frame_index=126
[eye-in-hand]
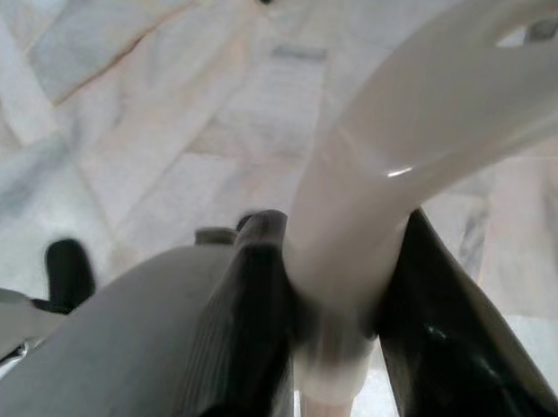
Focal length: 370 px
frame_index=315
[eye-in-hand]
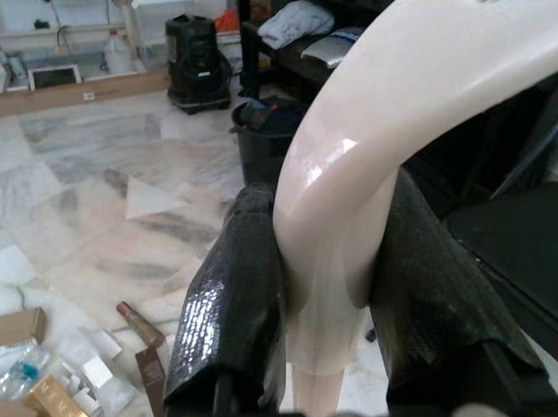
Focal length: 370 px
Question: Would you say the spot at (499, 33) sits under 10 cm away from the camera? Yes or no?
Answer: Yes

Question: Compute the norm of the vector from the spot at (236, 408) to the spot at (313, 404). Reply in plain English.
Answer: My estimate is 4.8 cm.

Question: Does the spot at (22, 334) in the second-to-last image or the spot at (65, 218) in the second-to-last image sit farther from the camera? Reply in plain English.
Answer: Farther: the spot at (65, 218) in the second-to-last image

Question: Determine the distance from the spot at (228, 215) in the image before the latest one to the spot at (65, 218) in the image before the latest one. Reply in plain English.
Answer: Best guess: 28.2 cm.

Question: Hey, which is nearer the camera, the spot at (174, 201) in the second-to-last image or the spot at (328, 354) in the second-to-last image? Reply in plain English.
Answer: The spot at (328, 354) in the second-to-last image.

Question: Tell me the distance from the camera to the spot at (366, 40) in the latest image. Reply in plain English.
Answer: The camera is 7.6 cm from the spot at (366, 40) in the latest image.

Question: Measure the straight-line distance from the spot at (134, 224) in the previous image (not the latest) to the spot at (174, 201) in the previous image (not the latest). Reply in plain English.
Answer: Close to 8.0 cm.

